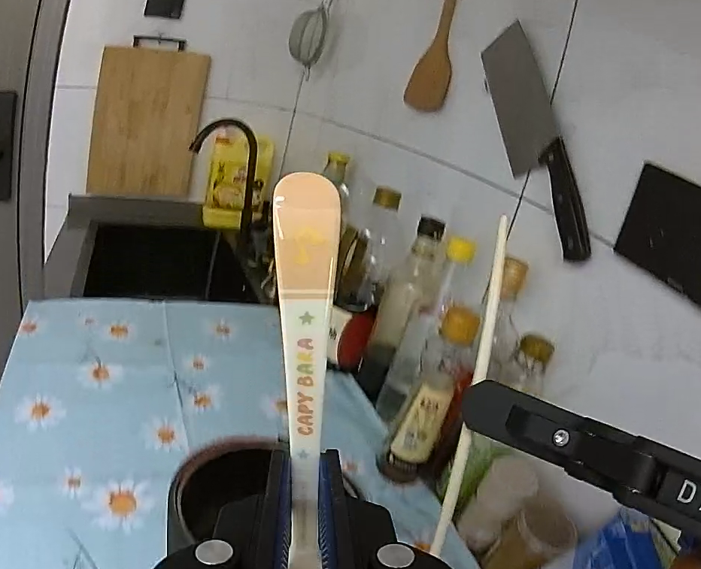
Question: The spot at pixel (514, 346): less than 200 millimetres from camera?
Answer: No

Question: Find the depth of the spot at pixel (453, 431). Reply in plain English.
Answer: 472 millimetres or so.

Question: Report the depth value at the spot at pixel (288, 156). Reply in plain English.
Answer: That's 1136 millimetres.

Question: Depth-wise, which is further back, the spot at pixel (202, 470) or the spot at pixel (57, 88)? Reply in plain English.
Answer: The spot at pixel (57, 88) is the farther one.

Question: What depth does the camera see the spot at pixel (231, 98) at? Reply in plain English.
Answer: 1052 millimetres from the camera.

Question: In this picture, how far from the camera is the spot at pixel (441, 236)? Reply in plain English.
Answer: Close to 545 millimetres.

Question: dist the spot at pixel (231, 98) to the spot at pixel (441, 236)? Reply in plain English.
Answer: About 755 millimetres.

